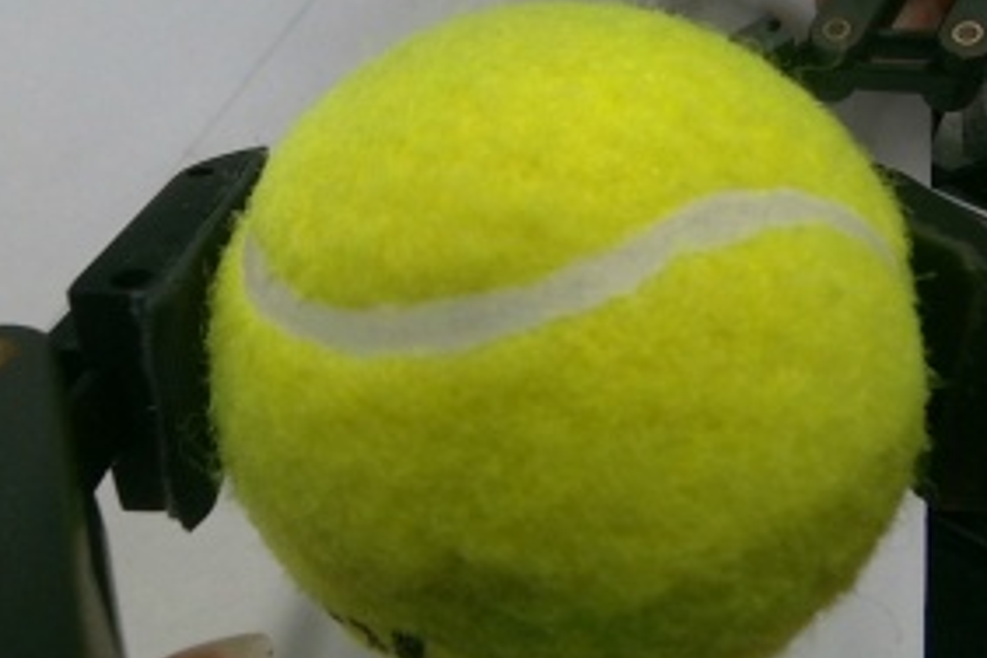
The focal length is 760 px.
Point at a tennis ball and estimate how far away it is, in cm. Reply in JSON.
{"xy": [568, 372], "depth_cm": 5.6}
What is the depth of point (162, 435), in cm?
7.9
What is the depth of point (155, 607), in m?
0.139
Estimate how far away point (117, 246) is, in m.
0.082
